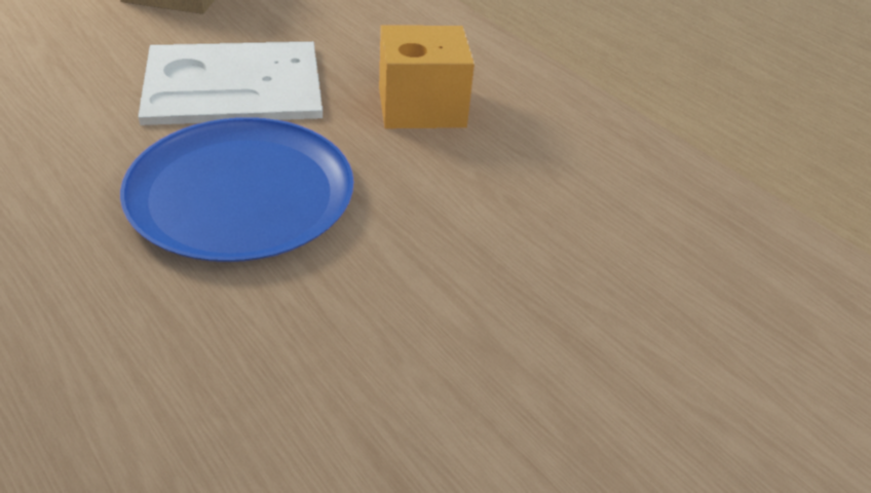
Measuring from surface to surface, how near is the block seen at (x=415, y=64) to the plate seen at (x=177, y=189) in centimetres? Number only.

6.1

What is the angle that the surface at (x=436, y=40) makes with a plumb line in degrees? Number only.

90

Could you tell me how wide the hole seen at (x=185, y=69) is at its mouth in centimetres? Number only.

3.9

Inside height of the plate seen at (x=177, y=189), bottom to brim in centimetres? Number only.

1.1

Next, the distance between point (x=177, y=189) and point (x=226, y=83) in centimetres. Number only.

14.9

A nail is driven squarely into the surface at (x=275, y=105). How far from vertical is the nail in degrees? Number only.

0

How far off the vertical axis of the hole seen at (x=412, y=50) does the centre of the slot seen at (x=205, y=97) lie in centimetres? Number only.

18.4

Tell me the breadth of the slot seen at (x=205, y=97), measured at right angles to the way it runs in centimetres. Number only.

2.4

